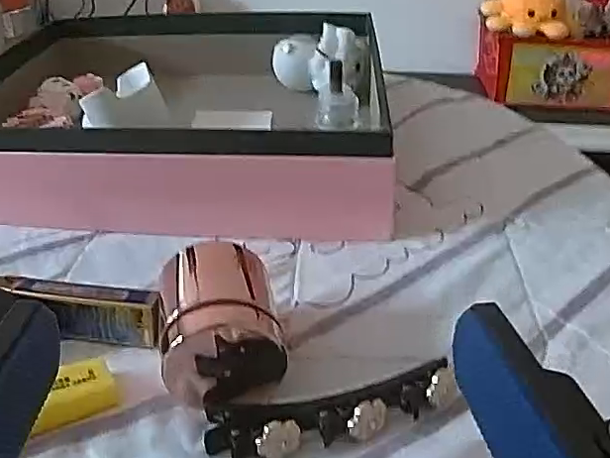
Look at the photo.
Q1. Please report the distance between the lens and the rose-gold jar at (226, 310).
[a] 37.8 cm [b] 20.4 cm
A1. b

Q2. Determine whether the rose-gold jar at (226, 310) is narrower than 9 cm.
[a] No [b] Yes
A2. b

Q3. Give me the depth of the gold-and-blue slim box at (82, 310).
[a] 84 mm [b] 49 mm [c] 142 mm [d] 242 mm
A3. d

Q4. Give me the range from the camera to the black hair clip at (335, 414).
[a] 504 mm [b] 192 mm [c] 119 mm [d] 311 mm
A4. b

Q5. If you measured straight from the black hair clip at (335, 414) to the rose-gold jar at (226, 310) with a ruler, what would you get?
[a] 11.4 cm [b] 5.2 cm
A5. b

